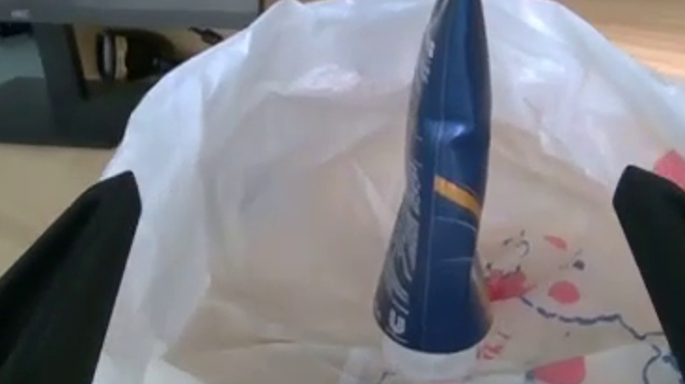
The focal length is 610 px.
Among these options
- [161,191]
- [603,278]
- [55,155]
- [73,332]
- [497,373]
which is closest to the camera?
[73,332]

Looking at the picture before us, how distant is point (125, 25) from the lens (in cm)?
59.1

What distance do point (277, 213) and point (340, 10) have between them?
11.5 centimetres

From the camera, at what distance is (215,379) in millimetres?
283

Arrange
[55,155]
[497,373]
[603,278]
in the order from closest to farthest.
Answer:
1. [497,373]
2. [603,278]
3. [55,155]

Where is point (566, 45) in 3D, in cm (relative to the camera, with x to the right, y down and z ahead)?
(11.6, -7.6, 31.8)

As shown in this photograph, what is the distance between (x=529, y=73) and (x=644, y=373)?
0.16 m

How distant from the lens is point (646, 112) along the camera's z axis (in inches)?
12.23

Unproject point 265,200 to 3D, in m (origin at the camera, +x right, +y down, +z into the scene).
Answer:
(-0.041, 0.005, 0.322)

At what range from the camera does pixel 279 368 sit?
0.961 ft

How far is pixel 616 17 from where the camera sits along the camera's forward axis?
52.8 cm

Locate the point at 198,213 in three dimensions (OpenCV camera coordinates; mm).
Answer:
(-56, 9, 237)

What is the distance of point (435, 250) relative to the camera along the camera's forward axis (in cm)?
24.0

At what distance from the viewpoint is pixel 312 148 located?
31.5 cm

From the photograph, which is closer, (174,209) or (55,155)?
(174,209)

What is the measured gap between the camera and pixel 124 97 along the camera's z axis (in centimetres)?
67.1

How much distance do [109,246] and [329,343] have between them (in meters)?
0.22

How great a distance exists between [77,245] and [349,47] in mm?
203

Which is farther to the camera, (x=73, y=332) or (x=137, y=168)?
(x=137, y=168)

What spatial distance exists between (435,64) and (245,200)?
0.443 ft

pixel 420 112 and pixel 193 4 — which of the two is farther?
pixel 193 4

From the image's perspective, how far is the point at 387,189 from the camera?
375mm

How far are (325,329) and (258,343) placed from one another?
36 mm
